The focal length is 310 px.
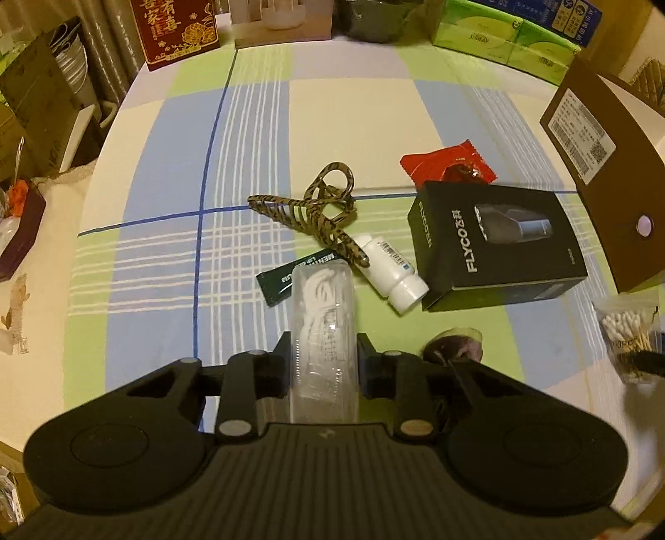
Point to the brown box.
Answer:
(602, 178)

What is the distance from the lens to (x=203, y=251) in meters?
0.21

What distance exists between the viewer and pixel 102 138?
94.8 centimetres

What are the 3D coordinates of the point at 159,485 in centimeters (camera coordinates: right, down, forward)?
(-3.0, 3.9, 3.9)

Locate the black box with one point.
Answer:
[494, 241]

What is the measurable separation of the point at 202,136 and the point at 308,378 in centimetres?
24.1

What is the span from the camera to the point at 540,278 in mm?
167

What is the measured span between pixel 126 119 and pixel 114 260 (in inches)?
7.25

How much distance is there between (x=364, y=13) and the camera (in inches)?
11.67

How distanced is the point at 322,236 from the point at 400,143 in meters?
0.13

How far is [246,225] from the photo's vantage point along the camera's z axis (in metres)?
0.22

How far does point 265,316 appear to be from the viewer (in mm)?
194

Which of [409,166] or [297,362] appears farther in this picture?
[409,166]

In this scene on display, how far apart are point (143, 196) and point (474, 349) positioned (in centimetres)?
27.2

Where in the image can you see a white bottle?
(393,273)

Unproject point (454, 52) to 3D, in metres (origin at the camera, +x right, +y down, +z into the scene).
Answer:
(0.193, -0.321, 0.358)

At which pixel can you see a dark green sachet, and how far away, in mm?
[278, 280], 198 mm

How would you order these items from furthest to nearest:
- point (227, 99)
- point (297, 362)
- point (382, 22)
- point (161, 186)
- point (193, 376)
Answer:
point (382, 22) > point (227, 99) > point (161, 186) > point (297, 362) > point (193, 376)

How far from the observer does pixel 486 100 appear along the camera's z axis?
0.31 m

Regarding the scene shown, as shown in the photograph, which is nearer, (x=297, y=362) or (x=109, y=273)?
(x=297, y=362)

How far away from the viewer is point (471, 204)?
18.7 cm
